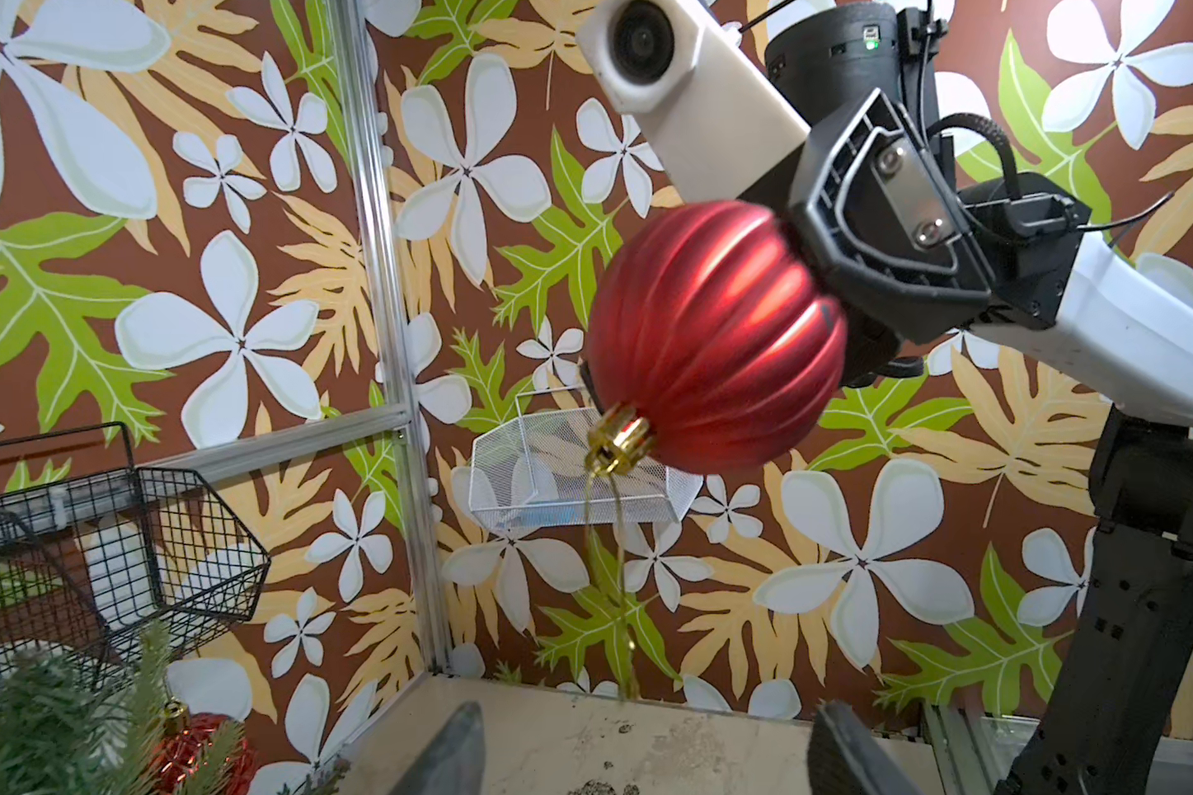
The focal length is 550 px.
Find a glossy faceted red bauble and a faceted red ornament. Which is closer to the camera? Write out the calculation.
Glossy faceted red bauble: pixel (716, 330), depth: about 10.0 cm
Faceted red ornament: pixel (189, 731), depth: about 27.2 cm
Compare the depths: 10.0 < 27.2
Closer: glossy faceted red bauble
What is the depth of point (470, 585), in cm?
89.8
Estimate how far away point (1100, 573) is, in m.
0.374
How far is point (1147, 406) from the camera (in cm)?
31.6
